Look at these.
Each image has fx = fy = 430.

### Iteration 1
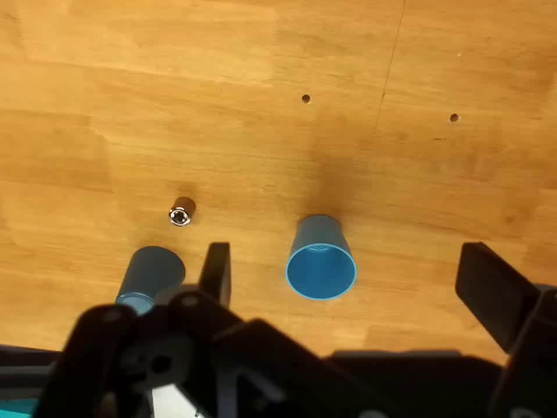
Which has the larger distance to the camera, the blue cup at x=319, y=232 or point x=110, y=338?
the blue cup at x=319, y=232
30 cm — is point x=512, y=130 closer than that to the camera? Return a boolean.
false
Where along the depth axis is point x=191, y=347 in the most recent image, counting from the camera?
~10.6 cm
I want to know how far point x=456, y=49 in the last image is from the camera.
~42.0 cm

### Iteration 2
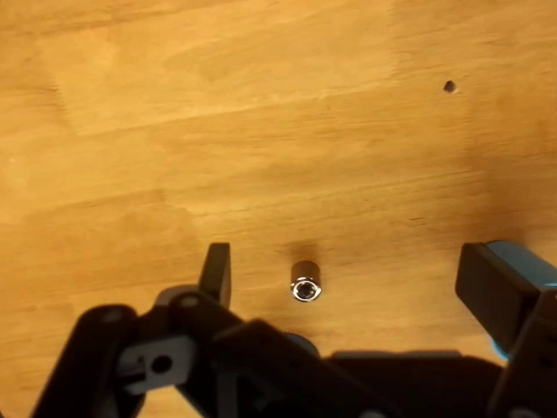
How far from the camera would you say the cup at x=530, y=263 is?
~32.5 cm
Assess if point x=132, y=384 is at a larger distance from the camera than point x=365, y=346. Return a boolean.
false
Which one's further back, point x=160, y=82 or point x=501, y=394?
point x=160, y=82
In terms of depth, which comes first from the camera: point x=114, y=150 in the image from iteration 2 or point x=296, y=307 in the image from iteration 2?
point x=114, y=150 in the image from iteration 2
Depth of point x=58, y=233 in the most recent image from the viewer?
~39.6 cm
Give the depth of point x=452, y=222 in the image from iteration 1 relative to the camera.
~51.2 cm
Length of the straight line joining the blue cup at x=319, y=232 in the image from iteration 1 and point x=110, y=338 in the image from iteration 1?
~38.4 cm
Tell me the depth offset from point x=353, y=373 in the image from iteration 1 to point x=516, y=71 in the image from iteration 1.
~33.9 cm
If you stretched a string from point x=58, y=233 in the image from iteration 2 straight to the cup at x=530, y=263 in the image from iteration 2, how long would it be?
~40.3 cm
